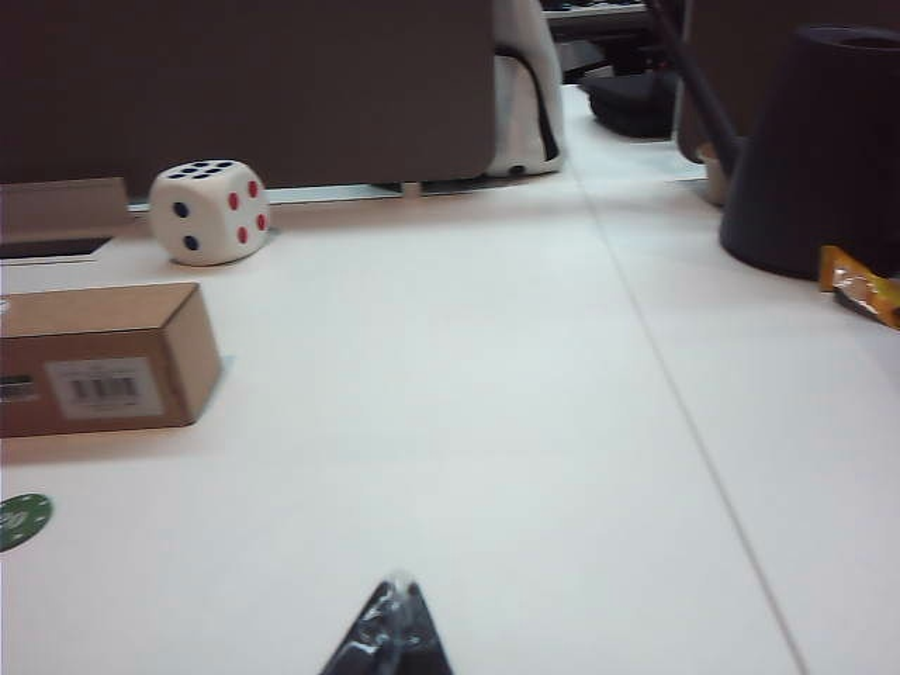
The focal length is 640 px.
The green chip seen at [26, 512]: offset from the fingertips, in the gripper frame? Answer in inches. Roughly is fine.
9 in to the left, 7 in down, 7 in forward.
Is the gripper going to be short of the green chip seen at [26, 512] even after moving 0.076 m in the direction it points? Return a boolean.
True
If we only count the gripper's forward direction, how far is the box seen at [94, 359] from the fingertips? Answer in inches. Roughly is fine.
9 in.
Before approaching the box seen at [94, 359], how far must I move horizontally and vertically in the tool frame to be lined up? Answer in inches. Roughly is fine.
8 in to the left, 5 in down.
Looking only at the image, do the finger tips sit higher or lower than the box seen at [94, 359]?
Lower.
